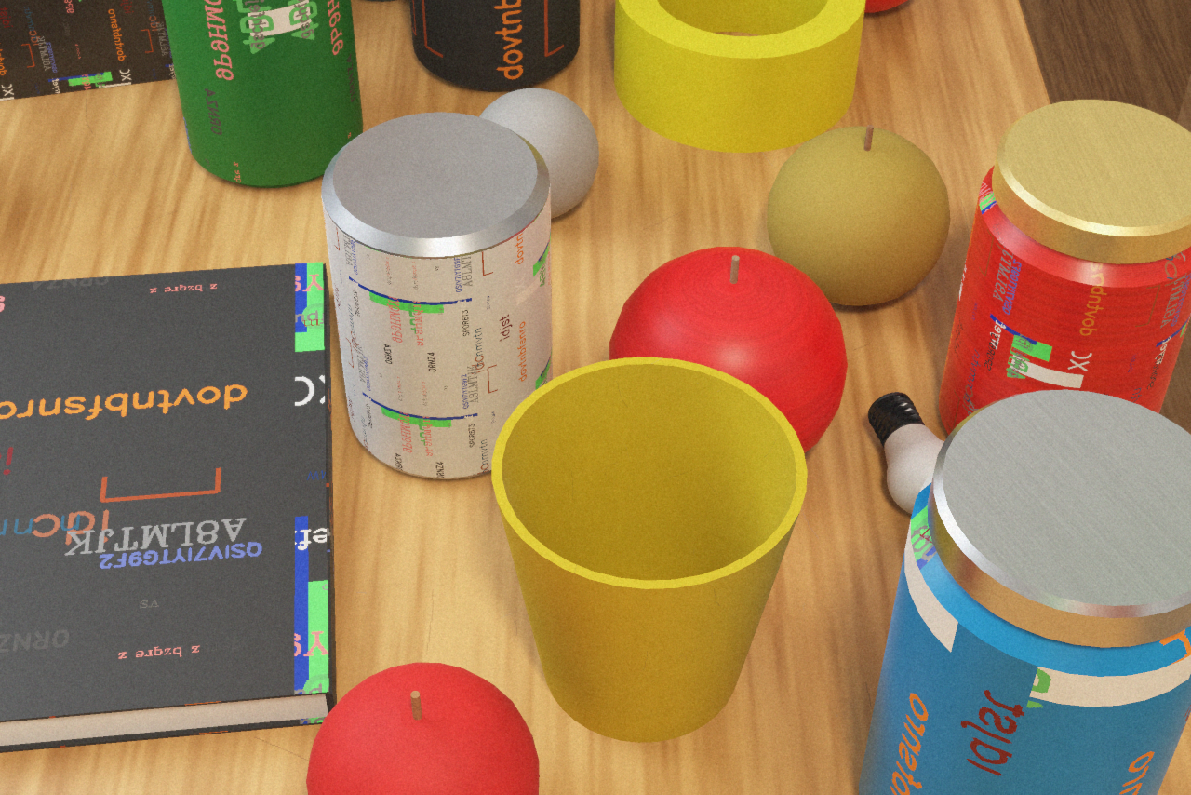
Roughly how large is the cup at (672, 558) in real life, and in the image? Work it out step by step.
Actual size ≈ 11.4 cm
Edge pixels: (618, 359), (715, 715)
Apparent size = √((715 − 618)² + (715 − 359)²) = 369 px
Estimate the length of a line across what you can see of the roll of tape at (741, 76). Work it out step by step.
Actual size ≈ 10.4 cm
Edge pixels: (614, 76), (855, 76)
Apparent size = 855 − 614 = 241 px
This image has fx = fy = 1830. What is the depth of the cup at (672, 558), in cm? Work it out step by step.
Distance from the camera = focal length × actual size ÷ apparent size = 1830 × 11.4 ÷ 369 = 56.5 cm
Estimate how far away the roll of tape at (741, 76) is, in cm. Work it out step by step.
Distance from the camera = focal length × actual size ÷ apparent size = 1830 × 10.4 ÷ 241 = 79.0 cm
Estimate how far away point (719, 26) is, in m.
0.842
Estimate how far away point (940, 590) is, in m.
0.447
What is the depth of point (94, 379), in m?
0.655
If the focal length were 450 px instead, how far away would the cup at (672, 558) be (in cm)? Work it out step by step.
Distance from the camera = focal length × actual size ÷ apparent size = 450 × 11.4 ÷ 369 = 13.9 cm
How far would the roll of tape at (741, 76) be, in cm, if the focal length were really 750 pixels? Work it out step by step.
Distance from the camera = focal length × actual size ÷ apparent size = 750 × 10.4 ÷ 241 = 32.4 cm
